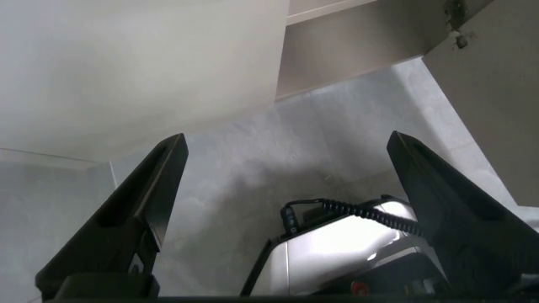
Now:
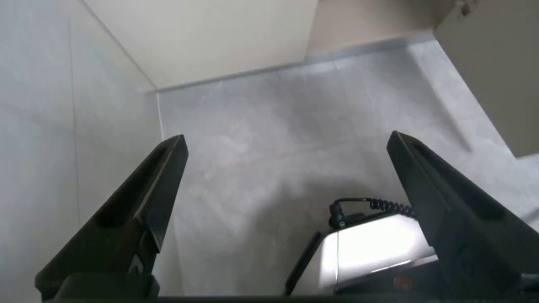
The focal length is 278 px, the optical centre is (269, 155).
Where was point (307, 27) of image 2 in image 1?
[271, 85]
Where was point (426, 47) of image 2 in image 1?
[413, 65]
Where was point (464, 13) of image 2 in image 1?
[459, 47]
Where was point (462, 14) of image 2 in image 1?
[457, 47]
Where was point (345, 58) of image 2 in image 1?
[322, 85]
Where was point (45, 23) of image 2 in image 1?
out of view
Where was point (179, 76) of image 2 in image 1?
[121, 148]
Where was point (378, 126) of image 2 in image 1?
[363, 166]
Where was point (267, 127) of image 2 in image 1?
[237, 179]
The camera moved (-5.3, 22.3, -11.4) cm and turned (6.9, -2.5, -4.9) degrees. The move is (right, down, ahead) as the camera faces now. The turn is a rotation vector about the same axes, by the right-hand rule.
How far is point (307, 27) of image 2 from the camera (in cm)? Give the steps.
Match in image 1: (271, 85)
Lens distortion: small
Without the rotation = (271, 85) rotated by (-6.9, 2.5, 4.9) degrees = (287, 121)
Shift in y = 121 − 27 = 94 px
Pixels from centre = 121 − 155 = -34 px
Depth = (focal length × move down − pixels from centre × move ahead) / shift = (278 × 22.3 − (-34) × (-11.4)) / 94 = (6199.4 − 387.6) / 94 = 5811.8 / 94 = 61.8 cm
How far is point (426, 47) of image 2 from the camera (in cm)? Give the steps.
Match in image 1: (413, 65)
Lens distortion: small
Without the rotation = (413, 65) rotated by (-6.9, 2.5, 4.9) degrees = (430, 112)
Shift in y = 112 − 47 = 65 px
Pixels from centre = 112 − 155 = -43 px
Depth = (focal length × move down − pixels from centre × move ahead) / shift = (278 × 22.3 − (-43) × (-11.4)) / 65 = (6199.4 − 490.2) / 65 = 5709.2 / 65 = 87.8 cm
